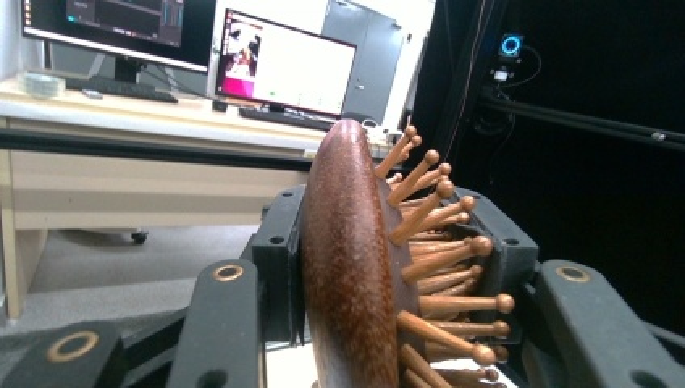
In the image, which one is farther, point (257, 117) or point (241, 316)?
point (257, 117)

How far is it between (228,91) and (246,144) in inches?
15.90

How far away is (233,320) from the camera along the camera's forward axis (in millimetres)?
62

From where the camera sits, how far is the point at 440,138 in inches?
53.55

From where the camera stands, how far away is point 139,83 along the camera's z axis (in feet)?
4.938

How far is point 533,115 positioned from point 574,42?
0.819 ft

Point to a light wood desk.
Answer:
[121, 162]

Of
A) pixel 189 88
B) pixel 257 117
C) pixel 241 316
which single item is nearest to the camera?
pixel 241 316

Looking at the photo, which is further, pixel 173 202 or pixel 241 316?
pixel 173 202

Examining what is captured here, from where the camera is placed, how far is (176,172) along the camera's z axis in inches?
48.67

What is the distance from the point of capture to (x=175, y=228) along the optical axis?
187.3cm

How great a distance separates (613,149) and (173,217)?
1.477 metres

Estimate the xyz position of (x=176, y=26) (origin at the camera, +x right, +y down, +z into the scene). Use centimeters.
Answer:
(-66.2, -66.7, 138.6)

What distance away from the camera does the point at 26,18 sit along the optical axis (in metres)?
1.185

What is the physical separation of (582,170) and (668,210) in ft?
0.788

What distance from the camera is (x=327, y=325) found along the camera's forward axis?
7.0 cm

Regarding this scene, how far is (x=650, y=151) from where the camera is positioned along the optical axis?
956mm

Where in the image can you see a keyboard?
(281, 117)

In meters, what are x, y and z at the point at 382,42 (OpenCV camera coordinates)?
(0.496, -1.930, 4.459)
